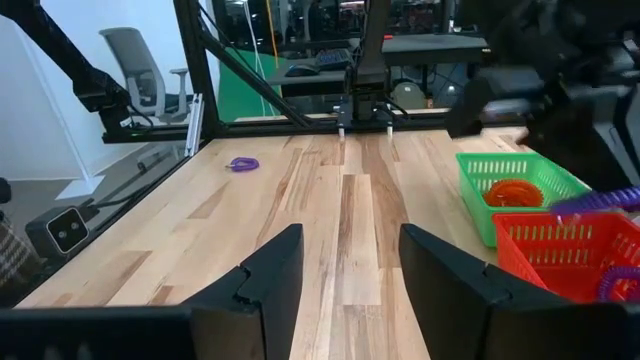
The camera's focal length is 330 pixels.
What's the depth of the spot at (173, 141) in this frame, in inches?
31.1 inches
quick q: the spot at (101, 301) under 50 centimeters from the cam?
Yes
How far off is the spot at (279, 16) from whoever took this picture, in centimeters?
320.6 centimeters
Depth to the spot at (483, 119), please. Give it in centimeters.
21.5 centimeters
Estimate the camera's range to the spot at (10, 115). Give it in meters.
2.156 meters
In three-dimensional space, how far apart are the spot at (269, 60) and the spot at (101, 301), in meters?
3.399 meters
